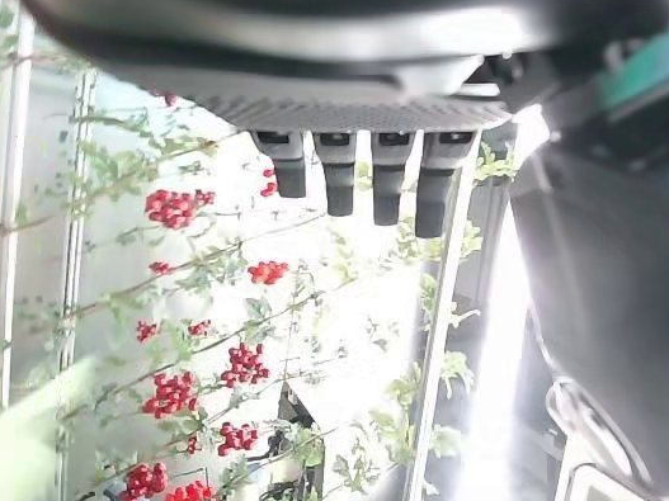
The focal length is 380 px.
Query: Tell me the distance from the camera to point (617, 149). Use cm. Answer in JSON.
Result: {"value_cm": 6.1}
Query: what is distance of point (519, 22) to the camera
Use cm. Answer in JSON.
Result: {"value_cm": 5.0}
Query: From where this photo was taken, how far away is point (428, 124), in cm? Answer in JSON.
Result: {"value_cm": 9.1}
Query: Compute the depth of point (571, 310) in camera coordinates. Use cm. Answer in JSON.
Result: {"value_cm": 8.4}
Query: Looking at this photo, what's the depth of point (667, 473), in cm? Answer in JSON.
Result: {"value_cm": 8.7}
Query: Next, the distance between point (667, 473) and point (571, 310). Use cm. Answer in JSON.
Result: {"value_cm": 4.8}
Query: At what distance from the camera does point (467, 80) appear, in cm? Answer in JSON.
Result: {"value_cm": 6.8}
